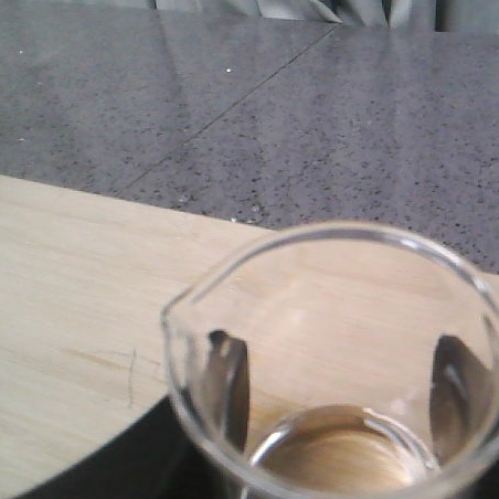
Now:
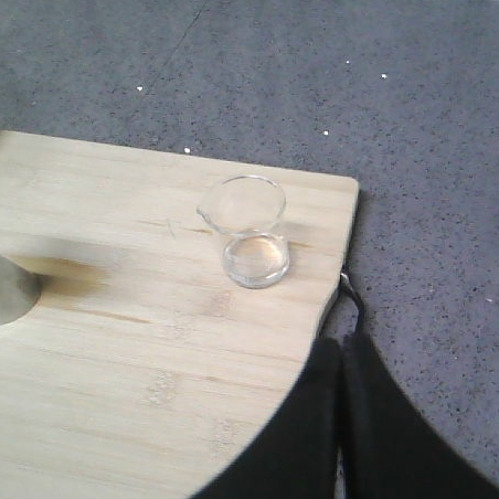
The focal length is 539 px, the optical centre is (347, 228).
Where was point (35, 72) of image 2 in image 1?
[47, 105]
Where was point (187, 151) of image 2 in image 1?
[233, 220]
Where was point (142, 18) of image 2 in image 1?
[220, 58]
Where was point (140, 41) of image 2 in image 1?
[208, 80]
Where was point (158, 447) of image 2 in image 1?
out of view
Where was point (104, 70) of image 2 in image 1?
[143, 107]
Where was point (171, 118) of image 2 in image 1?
[221, 170]
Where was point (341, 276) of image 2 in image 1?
out of view
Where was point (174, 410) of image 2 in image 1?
out of view
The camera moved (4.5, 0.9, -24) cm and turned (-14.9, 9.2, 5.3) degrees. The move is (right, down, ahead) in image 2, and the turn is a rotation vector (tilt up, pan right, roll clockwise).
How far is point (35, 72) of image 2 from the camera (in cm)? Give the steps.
In image 1: (47, 105)
Lens distortion: small
With the camera's turn undone = (47, 105) rotated by (14.9, -9.2, -5.3) degrees = (-139, -41)
Disparity in x = -139 - 35 = -174 px
Pixels from centre = -139 - 347 = -486 px
Depth = (focal length * move right - pixels from centre * move ahead) / disparity = (539 * 4.5 - (-486) * (-24)) / (-174) = (2425.5 - 11664) / (-174) = -9238.5 / (-174) = 53.1 cm
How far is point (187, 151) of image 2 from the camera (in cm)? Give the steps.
In image 1: (233, 220)
Lens distortion: small
With the camera's turn undone = (233, 220) rotated by (14.9, -9.2, -5.3) degrees = (125, 88)
Disparity in y = 88 - 151 = -63 px
Pixels from centre = 88 - 228 = -140 px
Depth = (focal length * move down - pixels from centre * move ahead) / disparity = (539 * 0.9 - (-140) * (-24)) / (-63) = (485.1 - 3360) / (-63) = -2874.9 / (-63) = 45.6 cm
